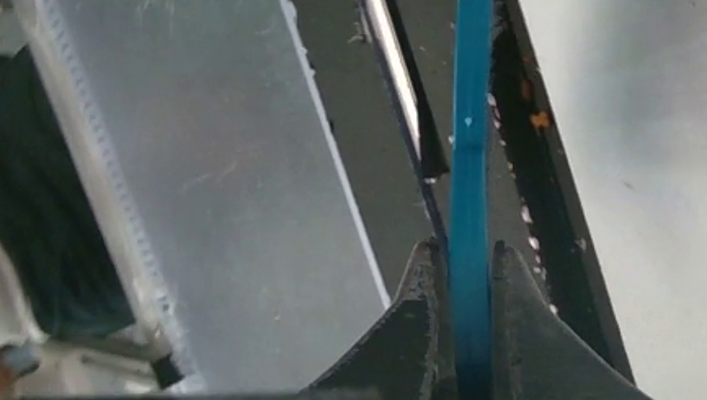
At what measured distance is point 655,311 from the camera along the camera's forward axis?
0.269 meters

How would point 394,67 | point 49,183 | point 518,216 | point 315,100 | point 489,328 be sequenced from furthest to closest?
point 49,183 → point 315,100 → point 394,67 → point 518,216 → point 489,328

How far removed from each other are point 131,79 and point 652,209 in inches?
17.48

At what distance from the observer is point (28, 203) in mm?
1041

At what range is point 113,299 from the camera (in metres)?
1.095

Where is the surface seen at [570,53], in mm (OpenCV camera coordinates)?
(84, -57, 261)

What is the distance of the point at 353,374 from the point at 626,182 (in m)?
0.208

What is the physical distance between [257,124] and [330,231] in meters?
0.083

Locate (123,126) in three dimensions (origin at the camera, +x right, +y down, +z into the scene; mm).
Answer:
(-187, -62, 628)

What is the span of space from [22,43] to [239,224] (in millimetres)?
547

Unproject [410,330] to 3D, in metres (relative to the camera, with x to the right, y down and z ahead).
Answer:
(0.008, 0.018, 0.096)

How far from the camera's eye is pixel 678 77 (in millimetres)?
228

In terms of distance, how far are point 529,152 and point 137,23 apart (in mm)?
349

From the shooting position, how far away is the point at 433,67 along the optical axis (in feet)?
1.050

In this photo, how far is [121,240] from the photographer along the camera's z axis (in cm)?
73.6

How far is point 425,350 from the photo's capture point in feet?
0.292

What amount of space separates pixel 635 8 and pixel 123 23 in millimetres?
426

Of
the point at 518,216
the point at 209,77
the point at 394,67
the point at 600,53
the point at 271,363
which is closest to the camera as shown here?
the point at 600,53

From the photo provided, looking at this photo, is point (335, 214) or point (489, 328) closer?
point (489, 328)

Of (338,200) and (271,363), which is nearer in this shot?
(338,200)

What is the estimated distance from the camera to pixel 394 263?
0.390 metres

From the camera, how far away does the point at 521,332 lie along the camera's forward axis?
3.65 inches

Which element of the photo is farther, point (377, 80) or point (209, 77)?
point (209, 77)
